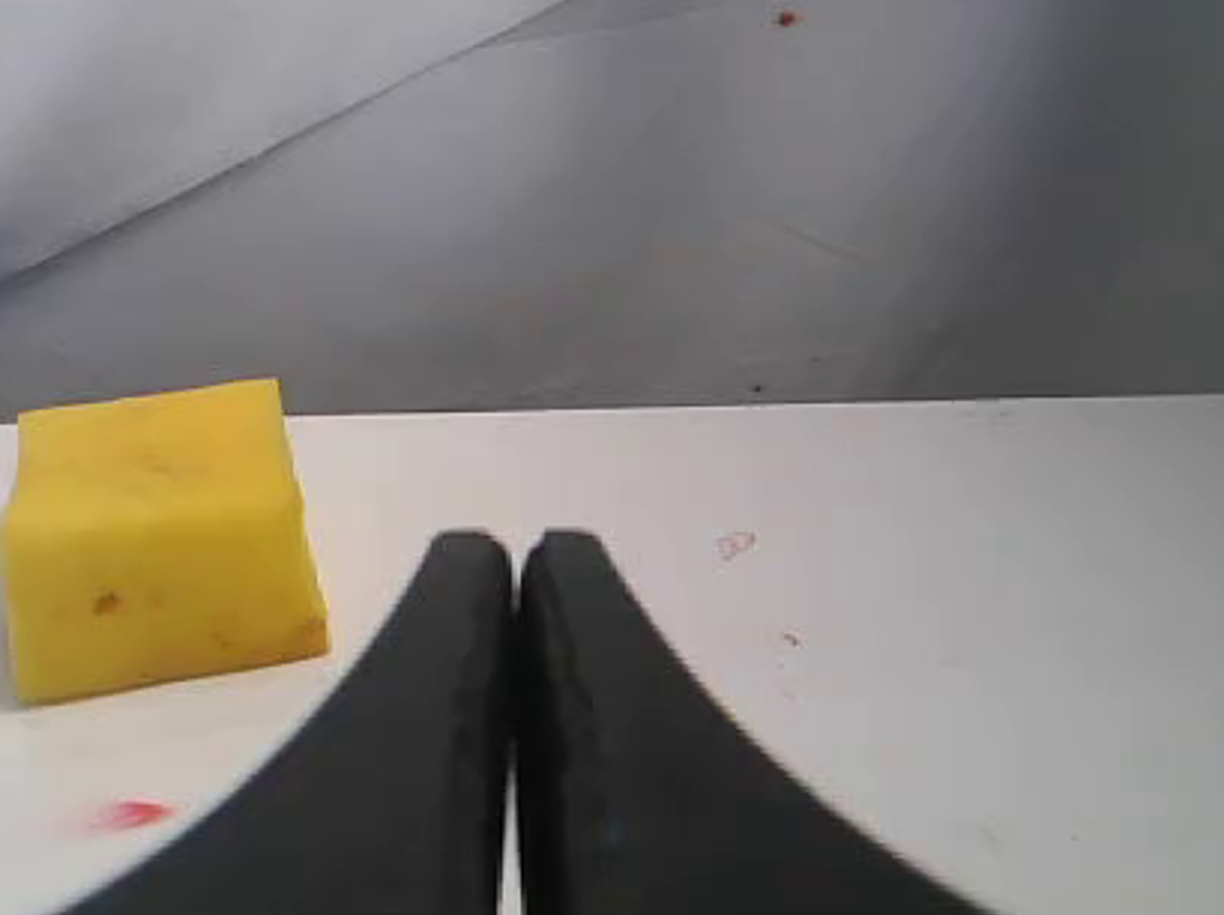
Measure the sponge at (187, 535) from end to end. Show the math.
Real size ≈ 9.9 cm
Edges: (2, 562), (301, 519)
Size in pixels = sqrt((301 - 2)^2 + (562 - 519)^2) = 302 px
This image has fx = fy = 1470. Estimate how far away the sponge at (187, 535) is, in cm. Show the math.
Depth = focal length * real size / size in pixels = 1470 * 9.9 / 302 = 48.2 cm
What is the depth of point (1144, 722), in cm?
47.8
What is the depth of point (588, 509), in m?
0.62
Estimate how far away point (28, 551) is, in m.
0.49
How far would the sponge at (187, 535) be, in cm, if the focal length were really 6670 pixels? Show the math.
Depth = focal length * real size / size in pixels = 6670 * 9.9 / 302 = 218.7 cm
